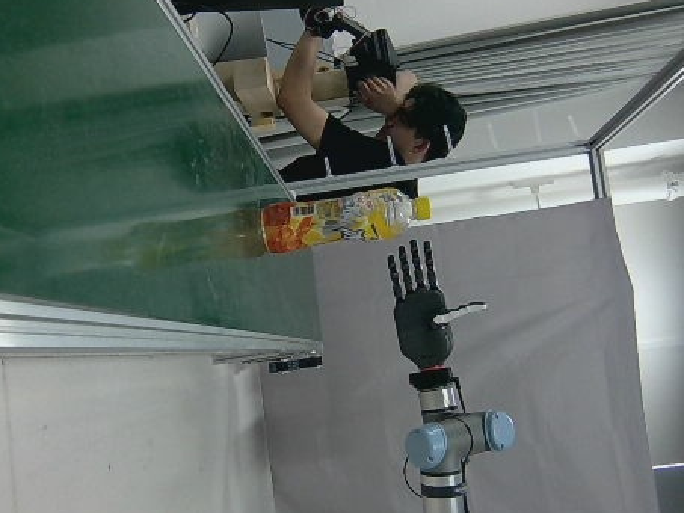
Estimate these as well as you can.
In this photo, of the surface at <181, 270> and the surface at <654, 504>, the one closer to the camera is the surface at <181, 270>.
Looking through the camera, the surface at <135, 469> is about 34.3 inches away.
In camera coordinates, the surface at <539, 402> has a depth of 66.9 inches.
